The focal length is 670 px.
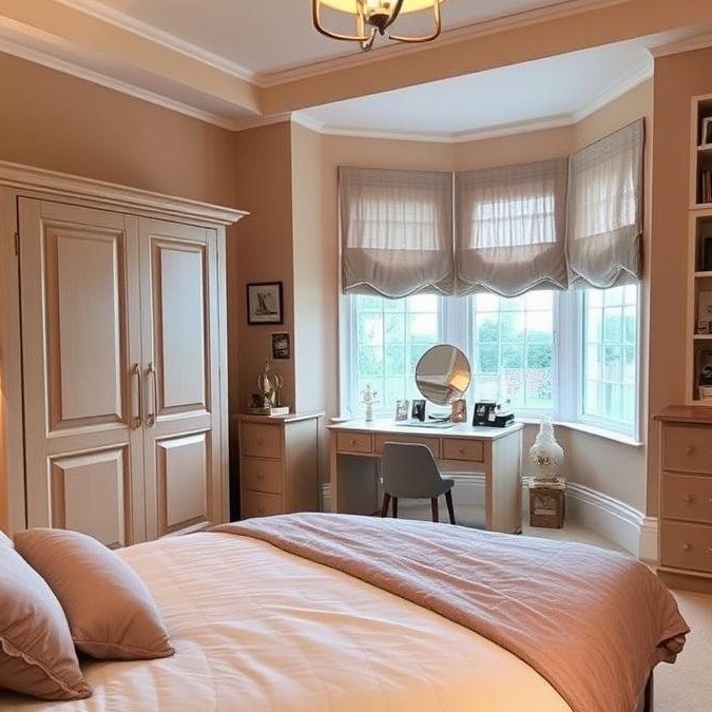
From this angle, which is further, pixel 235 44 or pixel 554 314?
pixel 554 314

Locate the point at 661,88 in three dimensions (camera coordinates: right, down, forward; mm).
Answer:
(1622, -1420, 3397)

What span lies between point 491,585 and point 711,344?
235 centimetres

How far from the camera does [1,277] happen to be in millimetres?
2828

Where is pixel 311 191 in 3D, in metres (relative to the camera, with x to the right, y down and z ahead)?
(-0.30, -1.15, 4.70)

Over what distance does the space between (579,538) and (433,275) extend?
2.09 m

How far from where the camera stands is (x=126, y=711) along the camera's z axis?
125 centimetres

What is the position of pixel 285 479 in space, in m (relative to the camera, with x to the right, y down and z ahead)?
(-0.44, 0.79, 4.33)

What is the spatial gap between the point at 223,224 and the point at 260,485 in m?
1.69

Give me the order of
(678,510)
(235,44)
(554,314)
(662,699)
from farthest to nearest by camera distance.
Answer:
(554,314) → (235,44) → (678,510) → (662,699)

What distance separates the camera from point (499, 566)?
1.88m

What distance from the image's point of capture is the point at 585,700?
1.38 metres

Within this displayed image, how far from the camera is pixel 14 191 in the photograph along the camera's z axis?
9.36ft

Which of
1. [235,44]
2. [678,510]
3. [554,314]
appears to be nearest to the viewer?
[678,510]

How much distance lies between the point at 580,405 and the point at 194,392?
2.61 meters

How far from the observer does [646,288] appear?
374cm

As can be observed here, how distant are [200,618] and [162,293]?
2196mm

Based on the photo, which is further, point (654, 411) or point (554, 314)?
point (554, 314)

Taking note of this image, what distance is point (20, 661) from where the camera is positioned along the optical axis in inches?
50.1

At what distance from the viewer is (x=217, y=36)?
3.78m

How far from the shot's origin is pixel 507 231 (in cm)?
469

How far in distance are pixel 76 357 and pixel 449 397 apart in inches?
95.1

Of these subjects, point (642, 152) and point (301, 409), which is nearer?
point (642, 152)
